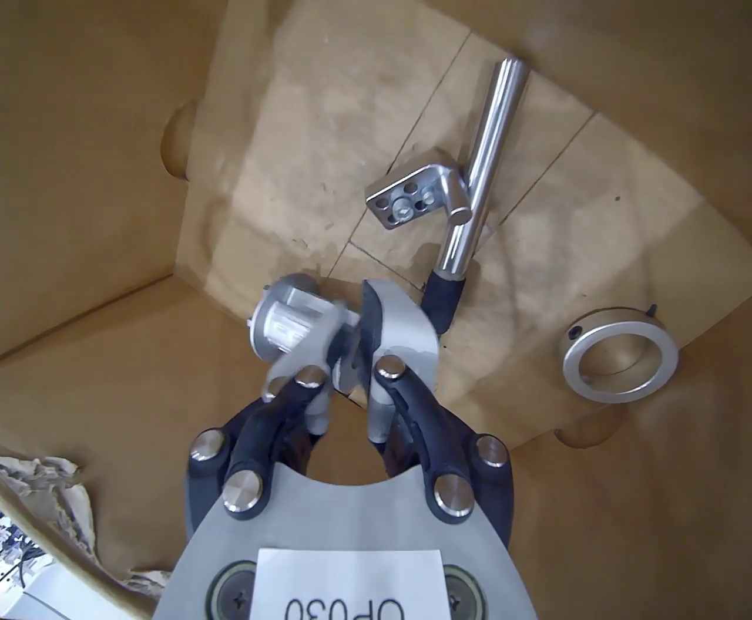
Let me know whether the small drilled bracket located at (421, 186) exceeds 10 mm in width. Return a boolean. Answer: True
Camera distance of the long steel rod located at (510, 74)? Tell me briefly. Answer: Looks like 100 mm.
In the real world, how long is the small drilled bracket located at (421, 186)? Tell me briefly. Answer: Looks like 43 mm.
